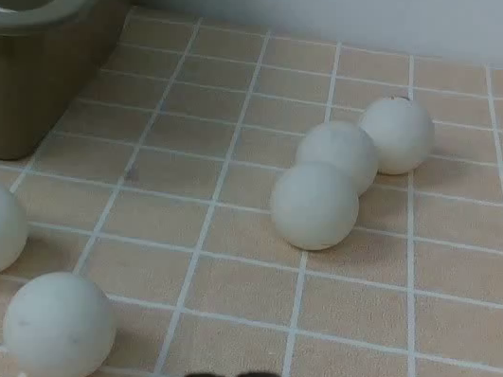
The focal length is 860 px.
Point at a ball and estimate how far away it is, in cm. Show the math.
Location: (60, 323)
Edges: (14, 357), (107, 296)
Size in the image = sqrt((107 - 14)^2 + (357 - 296)^2) = 111 px
Physical size ≈ 3.9 cm
Distance = focal length * physical size / size in the image = 860 * 3.9 / 111 = 30.2 cm
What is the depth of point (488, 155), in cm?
47.6
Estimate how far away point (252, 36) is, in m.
0.580
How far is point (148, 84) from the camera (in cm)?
51.5
